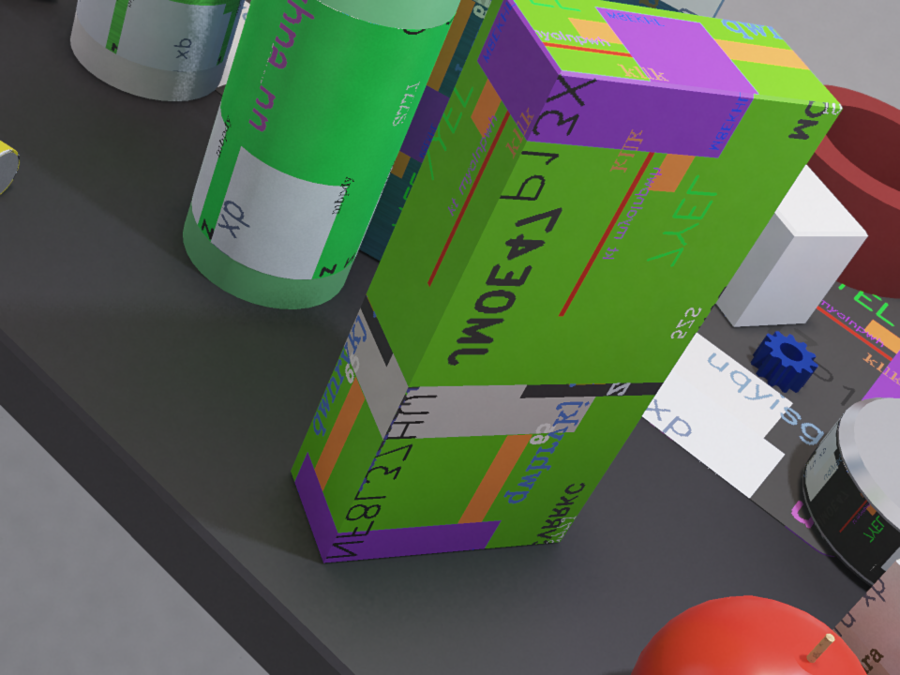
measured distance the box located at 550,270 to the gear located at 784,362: 24.3 cm.
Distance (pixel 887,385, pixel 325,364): 27.0 cm.
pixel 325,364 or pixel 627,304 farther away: Pixel 325,364.
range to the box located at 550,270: 34.6 cm.
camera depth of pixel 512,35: 31.5 cm.
